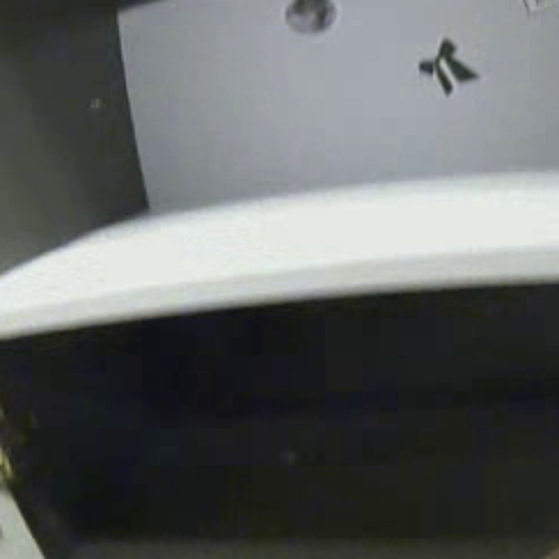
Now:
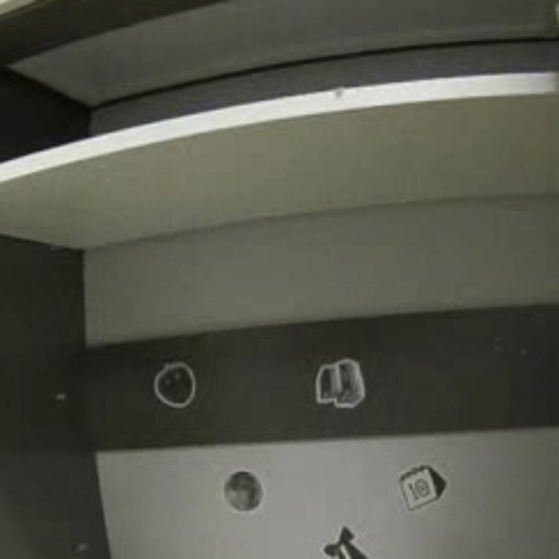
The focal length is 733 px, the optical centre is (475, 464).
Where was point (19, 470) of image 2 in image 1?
[19, 3]
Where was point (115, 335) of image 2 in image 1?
out of view
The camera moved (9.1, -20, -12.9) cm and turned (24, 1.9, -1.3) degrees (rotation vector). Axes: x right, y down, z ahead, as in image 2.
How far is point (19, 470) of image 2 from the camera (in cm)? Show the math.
Match in image 1: (19, 3)
Lens distortion: too large to triangulate
Depth ~ 55.0 cm
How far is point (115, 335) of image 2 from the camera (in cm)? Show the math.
Match in image 1: out of view, so can't triangulate
Depth ~ 67.2 cm
